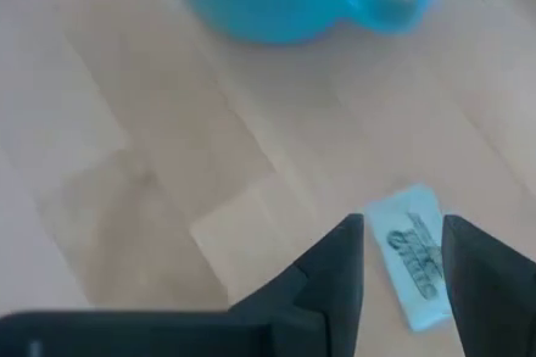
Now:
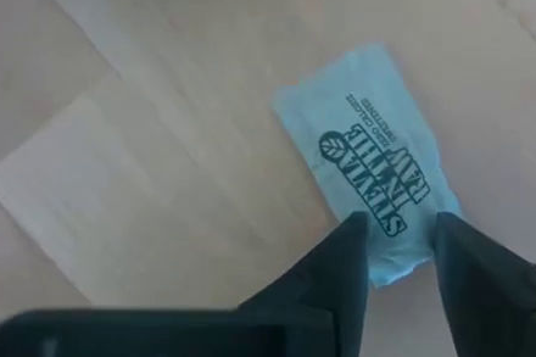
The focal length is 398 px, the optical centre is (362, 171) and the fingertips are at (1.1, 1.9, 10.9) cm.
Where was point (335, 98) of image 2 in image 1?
[400, 212]
